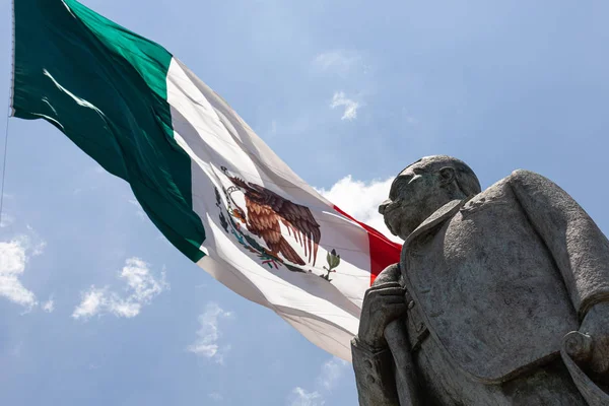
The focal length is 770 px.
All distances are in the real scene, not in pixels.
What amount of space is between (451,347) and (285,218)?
625 centimetres

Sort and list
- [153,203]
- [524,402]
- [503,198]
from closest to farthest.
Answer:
1. [524,402]
2. [503,198]
3. [153,203]

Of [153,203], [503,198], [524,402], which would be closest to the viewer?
[524,402]

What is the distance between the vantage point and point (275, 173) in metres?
10.8

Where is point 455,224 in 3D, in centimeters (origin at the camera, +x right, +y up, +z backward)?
(89, -13, -453)

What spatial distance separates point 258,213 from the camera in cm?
1017

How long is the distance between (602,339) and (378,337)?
4.87 feet

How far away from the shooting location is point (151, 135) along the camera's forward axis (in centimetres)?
1062

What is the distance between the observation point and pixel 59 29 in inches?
429

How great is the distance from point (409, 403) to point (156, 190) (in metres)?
6.36

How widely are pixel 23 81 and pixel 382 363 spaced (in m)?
7.20

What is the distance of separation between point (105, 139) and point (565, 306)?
736 cm

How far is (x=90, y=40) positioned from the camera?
11.0 m

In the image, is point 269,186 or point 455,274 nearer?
point 455,274

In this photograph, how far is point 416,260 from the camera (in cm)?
459

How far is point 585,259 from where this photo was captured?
13.0 feet

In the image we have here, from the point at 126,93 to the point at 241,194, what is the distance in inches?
90.6

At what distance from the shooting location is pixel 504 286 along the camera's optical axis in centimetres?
412

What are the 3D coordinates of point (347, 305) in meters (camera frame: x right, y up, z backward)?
(0.53, -1.26, -9.52)

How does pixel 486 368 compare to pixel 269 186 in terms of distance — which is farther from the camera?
pixel 269 186

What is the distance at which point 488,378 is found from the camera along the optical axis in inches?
153

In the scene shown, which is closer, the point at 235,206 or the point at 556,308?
the point at 556,308

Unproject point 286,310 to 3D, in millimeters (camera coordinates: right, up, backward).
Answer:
(-212, -1276, -9164)
